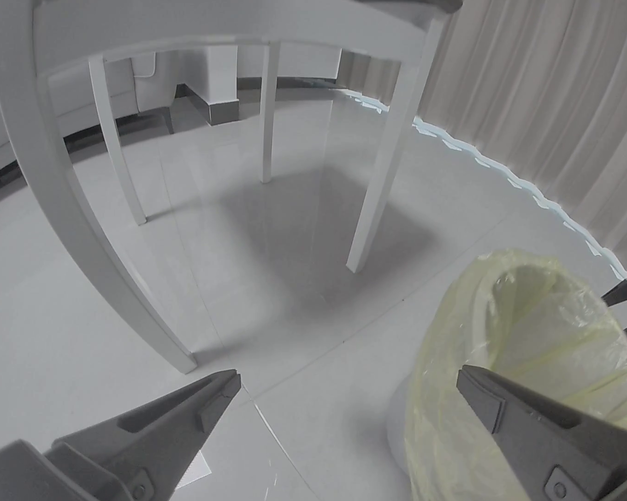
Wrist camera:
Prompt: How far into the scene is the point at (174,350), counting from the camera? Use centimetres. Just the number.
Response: 26.1

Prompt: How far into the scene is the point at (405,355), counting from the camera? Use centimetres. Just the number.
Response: 34.7

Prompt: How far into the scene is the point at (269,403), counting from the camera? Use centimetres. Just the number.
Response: 28.8

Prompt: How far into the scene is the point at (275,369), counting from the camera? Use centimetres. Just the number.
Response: 32.1

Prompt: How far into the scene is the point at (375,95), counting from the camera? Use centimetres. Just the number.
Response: 157.5

